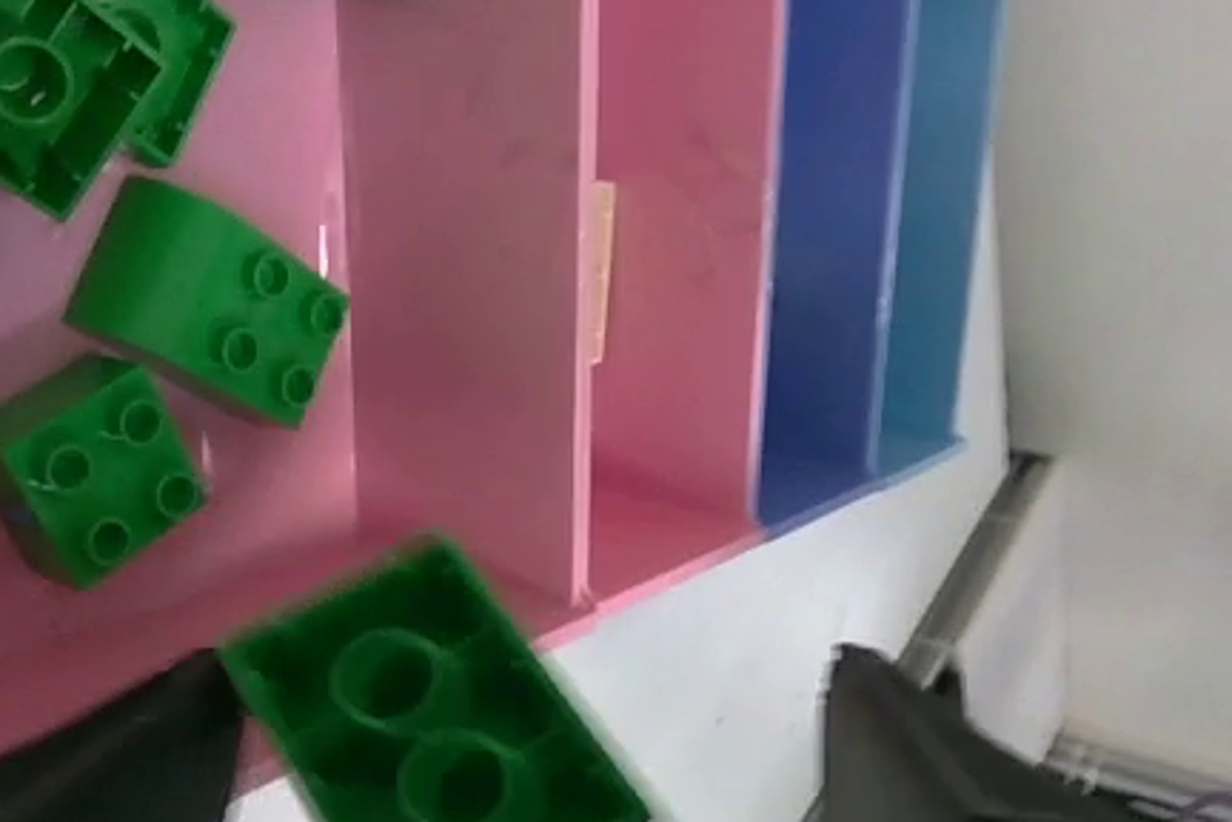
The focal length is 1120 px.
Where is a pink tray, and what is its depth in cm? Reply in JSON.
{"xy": [403, 129], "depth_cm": 24.2}
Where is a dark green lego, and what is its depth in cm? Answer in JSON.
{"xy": [460, 786], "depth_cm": 12.9}
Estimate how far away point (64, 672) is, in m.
0.212
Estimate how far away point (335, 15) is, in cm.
24.7
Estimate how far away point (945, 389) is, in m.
0.401
